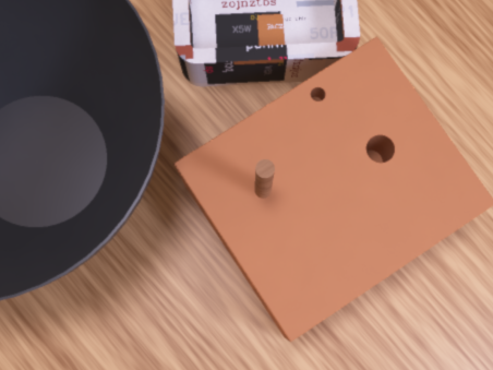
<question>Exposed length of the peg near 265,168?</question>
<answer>4.1 cm</answer>
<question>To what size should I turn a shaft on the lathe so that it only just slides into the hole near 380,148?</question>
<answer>1.4 cm</answer>
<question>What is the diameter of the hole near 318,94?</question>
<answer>0.8 cm</answer>
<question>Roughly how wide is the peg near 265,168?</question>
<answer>0.8 cm</answer>
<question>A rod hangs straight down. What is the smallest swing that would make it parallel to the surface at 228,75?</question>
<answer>0°</answer>
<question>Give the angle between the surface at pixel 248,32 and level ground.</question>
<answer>0°</answer>
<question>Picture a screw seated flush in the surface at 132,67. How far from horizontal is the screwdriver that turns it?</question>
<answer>27°</answer>
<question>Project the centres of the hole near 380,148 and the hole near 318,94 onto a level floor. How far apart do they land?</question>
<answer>4.1 cm</answer>
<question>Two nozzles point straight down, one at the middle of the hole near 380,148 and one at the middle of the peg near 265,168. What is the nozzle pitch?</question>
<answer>6.1 cm</answer>
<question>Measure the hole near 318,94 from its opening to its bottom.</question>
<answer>1.3 cm</answer>
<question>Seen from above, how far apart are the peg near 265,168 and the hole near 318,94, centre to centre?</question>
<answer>5.6 cm</answer>
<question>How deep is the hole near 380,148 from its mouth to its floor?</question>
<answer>2.6 cm</answer>
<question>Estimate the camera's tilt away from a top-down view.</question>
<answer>13°</answer>
